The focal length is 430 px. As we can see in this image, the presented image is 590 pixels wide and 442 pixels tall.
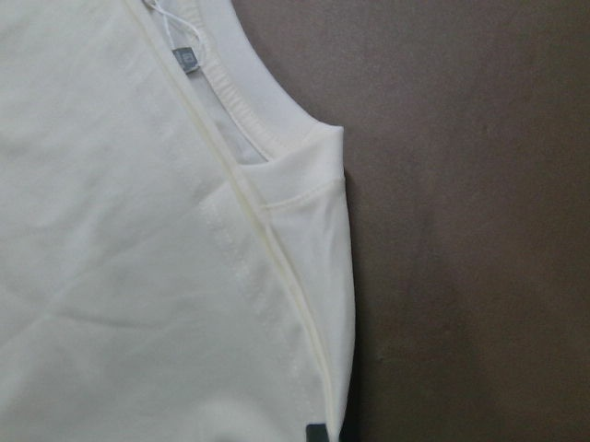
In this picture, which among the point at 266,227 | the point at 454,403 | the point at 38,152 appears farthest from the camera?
the point at 38,152

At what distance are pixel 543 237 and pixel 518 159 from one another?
3.4 cm

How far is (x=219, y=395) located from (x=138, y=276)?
67 millimetres

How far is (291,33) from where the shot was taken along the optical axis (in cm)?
21.4

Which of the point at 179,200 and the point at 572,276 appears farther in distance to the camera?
the point at 179,200

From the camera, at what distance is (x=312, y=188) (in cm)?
19.4

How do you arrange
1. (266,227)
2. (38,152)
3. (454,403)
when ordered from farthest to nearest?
(38,152)
(266,227)
(454,403)

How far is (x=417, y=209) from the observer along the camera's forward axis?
0.18 metres

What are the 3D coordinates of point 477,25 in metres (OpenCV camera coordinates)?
(0.084, -0.090, 0.196)

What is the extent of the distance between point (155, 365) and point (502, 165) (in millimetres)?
177

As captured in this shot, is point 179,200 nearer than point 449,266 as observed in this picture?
No

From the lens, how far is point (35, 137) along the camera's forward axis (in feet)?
0.75

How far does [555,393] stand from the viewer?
16.2 centimetres

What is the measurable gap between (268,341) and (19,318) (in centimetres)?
12.9

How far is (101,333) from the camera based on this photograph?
0.661 ft

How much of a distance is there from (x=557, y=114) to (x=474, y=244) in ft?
0.22

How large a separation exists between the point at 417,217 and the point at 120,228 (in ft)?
0.46

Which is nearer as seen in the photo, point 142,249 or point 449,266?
point 449,266

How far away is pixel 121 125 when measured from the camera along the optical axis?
0.22 meters

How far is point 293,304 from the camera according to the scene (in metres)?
0.18

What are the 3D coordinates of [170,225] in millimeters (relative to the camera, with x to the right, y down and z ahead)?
(-61, 3, 205)

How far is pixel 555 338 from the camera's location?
0.17 m

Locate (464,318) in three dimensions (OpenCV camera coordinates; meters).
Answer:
(0.068, 0.040, 0.174)
